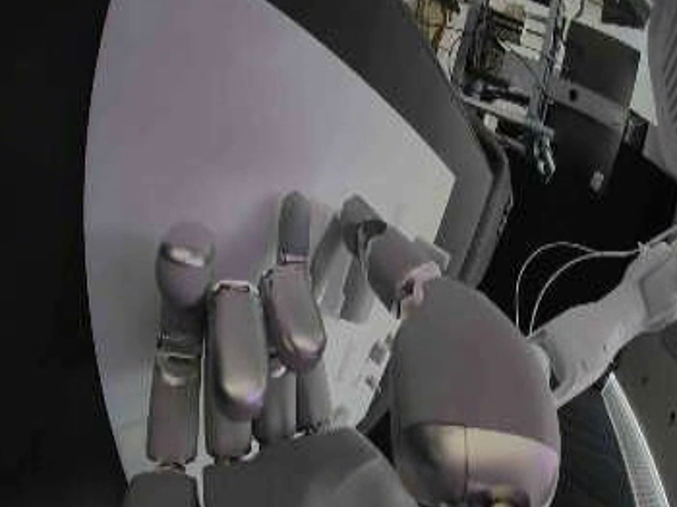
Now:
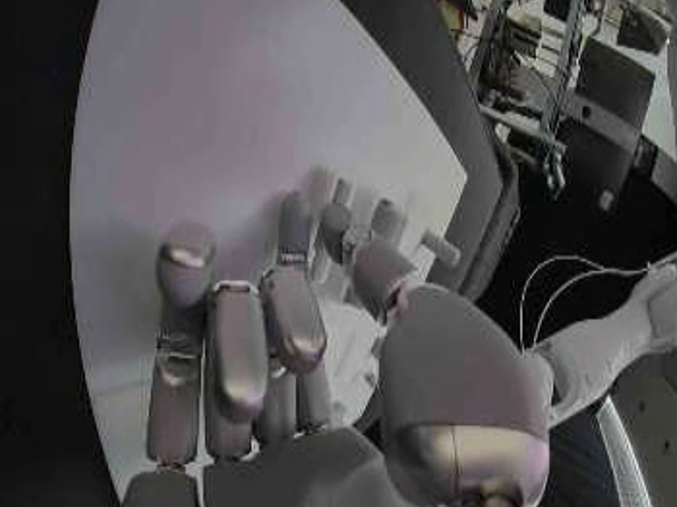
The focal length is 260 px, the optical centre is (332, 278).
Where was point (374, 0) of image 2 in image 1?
[350, 29]
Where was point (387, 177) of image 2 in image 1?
[373, 194]
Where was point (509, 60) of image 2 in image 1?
[494, 50]
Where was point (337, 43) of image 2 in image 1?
[316, 78]
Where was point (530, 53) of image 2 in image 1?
[514, 40]
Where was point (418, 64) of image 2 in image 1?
[398, 82]
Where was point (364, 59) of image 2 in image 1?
[343, 88]
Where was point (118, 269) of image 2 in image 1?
[127, 316]
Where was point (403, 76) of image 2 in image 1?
[383, 96]
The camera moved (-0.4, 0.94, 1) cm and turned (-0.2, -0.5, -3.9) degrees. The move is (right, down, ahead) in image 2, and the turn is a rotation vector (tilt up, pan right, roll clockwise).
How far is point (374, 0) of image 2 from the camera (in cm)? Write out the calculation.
In image 1: (350, 29)
Lens distortion: too large to triangulate
Depth by eye ≈ 10.6 cm
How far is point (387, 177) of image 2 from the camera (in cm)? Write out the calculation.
In image 1: (373, 194)
Lens distortion: too large to triangulate
Depth by eye ≈ 17.9 cm
